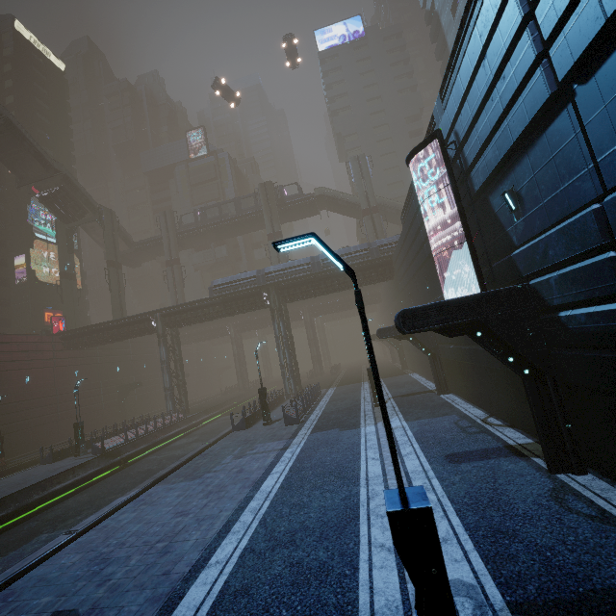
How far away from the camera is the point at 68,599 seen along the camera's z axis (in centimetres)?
679

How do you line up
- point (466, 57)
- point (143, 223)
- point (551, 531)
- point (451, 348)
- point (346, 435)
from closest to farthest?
point (551, 531) < point (466, 57) < point (346, 435) < point (451, 348) < point (143, 223)

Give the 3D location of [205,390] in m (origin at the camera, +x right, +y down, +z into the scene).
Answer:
(-22.05, 17.70, 66.25)

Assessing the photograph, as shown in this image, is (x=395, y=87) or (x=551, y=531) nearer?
(x=551, y=531)

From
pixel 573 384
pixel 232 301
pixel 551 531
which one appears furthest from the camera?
pixel 232 301

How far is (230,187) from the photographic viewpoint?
63.0 metres

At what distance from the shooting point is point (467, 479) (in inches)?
335

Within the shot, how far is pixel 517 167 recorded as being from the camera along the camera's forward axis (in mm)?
8109

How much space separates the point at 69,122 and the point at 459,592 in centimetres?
8766

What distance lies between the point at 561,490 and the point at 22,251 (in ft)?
206

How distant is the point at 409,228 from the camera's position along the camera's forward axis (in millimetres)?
20906

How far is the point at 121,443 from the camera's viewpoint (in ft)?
79.9

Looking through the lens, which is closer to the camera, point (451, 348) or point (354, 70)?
point (451, 348)

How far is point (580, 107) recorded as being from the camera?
5.80 m

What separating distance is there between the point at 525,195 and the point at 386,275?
23311 millimetres

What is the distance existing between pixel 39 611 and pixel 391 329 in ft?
61.0

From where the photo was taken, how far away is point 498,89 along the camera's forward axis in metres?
7.84

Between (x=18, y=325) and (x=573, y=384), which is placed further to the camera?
(x=18, y=325)

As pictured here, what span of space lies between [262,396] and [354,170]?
116ft

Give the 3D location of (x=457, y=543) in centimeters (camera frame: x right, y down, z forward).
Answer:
(298, 468, 613)

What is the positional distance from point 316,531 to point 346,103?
70862 millimetres

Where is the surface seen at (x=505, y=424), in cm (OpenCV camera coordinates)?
(779, 461, 1213)

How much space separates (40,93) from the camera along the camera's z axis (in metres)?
53.7
